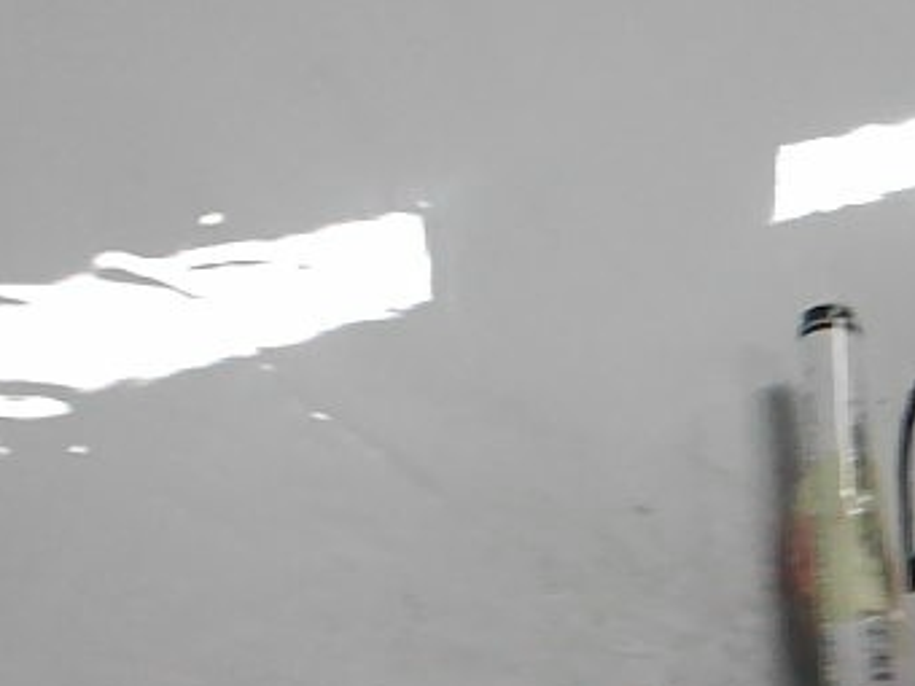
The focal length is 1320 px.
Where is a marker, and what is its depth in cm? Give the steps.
Pixel: (838, 499)
Endpoints: (810, 600), (898, 587)
Size in the image = √((898 − 810)² + (600 − 587)²) = 89 px
True size ≈ 1.9 cm
Distance from the camera = focal length × true size ÷ size in the image = 1320 × 1.9 ÷ 89 = 28.2 cm
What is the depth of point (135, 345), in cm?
24.2
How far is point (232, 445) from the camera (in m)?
0.245
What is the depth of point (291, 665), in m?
0.235
